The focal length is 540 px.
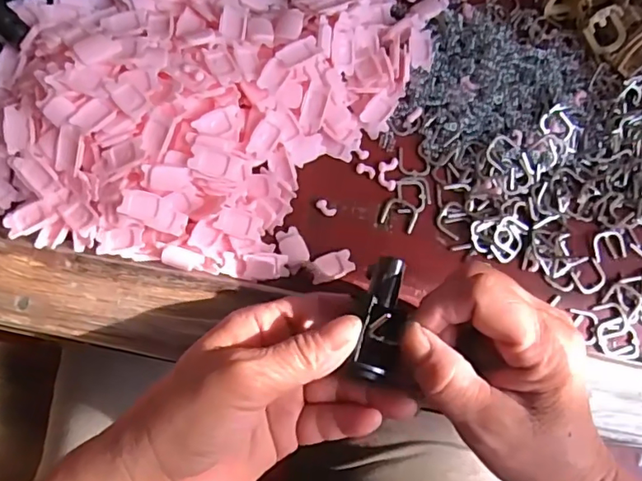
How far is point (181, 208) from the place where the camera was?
277 mm

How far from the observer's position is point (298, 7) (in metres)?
0.309

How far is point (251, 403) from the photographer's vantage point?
0.679 feet

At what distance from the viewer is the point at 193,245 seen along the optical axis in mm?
270

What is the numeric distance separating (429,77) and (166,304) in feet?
0.636

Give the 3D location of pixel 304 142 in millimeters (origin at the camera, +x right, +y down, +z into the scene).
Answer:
(-9, -54, 296)

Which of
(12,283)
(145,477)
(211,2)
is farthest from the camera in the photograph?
(211,2)

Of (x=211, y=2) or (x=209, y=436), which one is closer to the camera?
(x=209, y=436)

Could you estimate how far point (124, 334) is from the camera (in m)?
0.268

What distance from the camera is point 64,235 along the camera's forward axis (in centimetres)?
27.4

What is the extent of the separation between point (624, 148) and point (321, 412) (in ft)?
0.749

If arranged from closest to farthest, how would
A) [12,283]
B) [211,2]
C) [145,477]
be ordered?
[145,477] → [12,283] → [211,2]

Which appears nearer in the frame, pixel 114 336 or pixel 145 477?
pixel 145 477

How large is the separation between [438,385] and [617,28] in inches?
9.74

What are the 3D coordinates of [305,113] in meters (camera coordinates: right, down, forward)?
(-0.009, -0.069, 0.292)

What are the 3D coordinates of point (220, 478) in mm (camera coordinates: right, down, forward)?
(-41, 97, 220)

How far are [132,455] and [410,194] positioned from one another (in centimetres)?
19.3

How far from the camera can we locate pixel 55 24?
0.907 feet

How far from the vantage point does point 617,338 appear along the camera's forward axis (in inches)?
11.70

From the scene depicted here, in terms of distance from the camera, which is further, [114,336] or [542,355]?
[114,336]

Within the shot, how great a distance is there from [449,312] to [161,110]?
0.168 meters

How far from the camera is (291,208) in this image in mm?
295

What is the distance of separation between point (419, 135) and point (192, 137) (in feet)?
0.422
